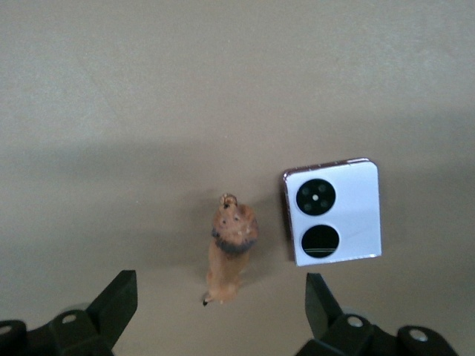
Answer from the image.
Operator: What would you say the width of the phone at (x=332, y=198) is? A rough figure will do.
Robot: About 0.07m across.
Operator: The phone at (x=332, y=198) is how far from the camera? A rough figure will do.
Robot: 0.23m from the camera.
